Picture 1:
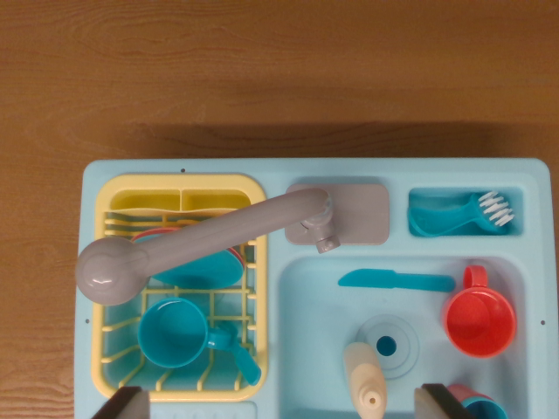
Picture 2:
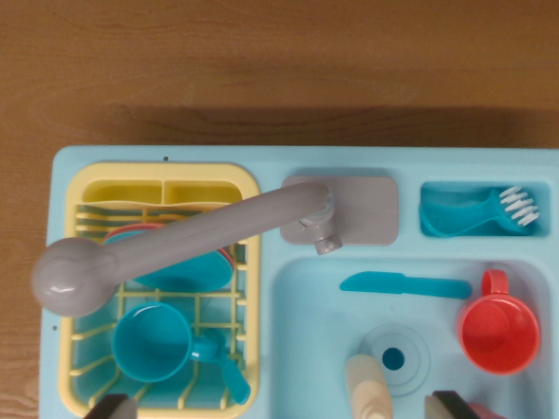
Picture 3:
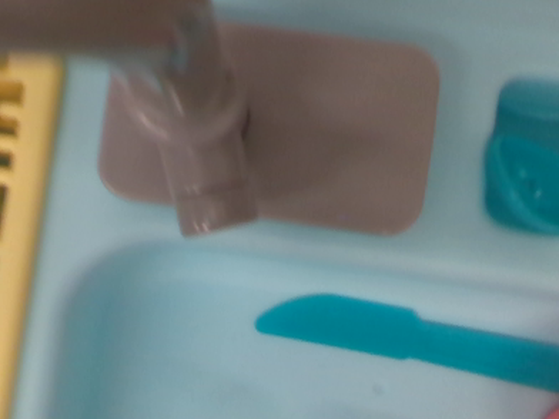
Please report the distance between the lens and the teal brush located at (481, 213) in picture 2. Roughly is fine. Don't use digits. Forty-three centimetres.
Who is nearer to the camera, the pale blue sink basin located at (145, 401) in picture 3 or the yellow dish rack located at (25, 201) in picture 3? The yellow dish rack.
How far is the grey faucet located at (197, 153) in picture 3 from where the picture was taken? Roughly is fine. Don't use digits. Eighteen centimetres.
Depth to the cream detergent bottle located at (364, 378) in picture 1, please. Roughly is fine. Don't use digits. Forty centimetres.
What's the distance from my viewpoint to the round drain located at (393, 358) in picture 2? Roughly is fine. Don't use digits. Forty-eight centimetres.
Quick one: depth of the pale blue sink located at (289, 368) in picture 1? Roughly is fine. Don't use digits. Fifty centimetres.
